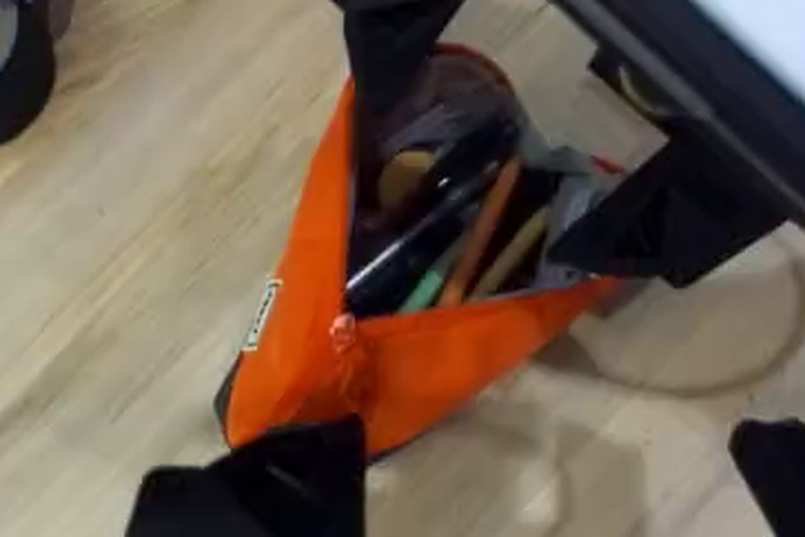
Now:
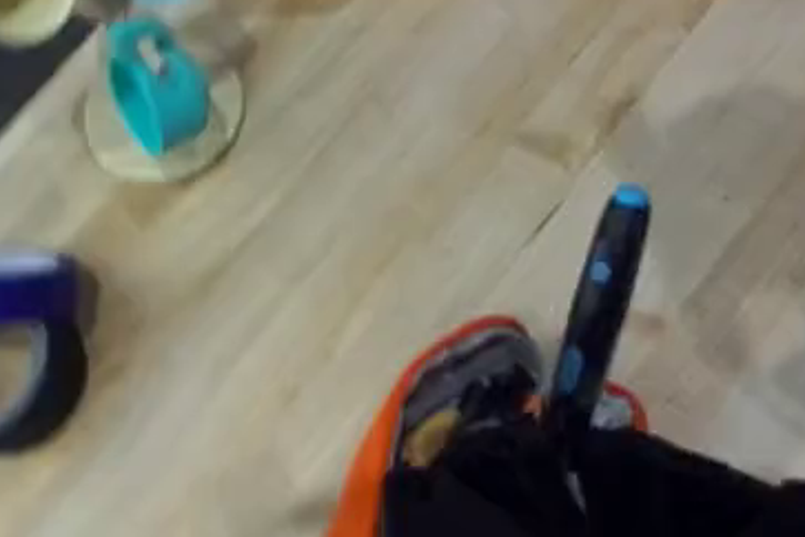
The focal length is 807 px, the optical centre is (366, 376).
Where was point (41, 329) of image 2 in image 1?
[11, 9]
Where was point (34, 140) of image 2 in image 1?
out of view
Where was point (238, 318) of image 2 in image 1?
[223, 45]
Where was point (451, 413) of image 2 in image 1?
[434, 163]
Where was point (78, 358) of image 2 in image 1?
[47, 59]
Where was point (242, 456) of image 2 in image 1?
[211, 186]
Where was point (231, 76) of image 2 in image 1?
out of view
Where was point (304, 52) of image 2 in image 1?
out of view
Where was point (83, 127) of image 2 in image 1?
out of view
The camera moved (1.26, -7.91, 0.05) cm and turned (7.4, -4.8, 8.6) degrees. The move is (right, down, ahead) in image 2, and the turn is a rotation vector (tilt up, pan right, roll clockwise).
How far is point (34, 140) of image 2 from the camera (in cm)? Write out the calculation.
In image 1: out of view, so can't triangulate
Depth ≈ 51.6 cm
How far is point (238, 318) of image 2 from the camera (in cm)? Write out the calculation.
In image 1: (223, 45)
Lens distortion: small
Corrected for the turn = (223, 45) rotated by (-7.4, 4.8, -8.6) degrees = (259, 183)
Parallax in y = 183 − 318 = -135 px
Pixels from centre = 183 − 376 = -193 px
Depth = (focal length × move down − pixels from centre × move ahead) / parallax = (807 × (-7.91) − (-193) × 0.05) / (-135) = (-6383.37 − (-9.65)) / (-135) = -6373.72 / (-135) = 47.2 cm
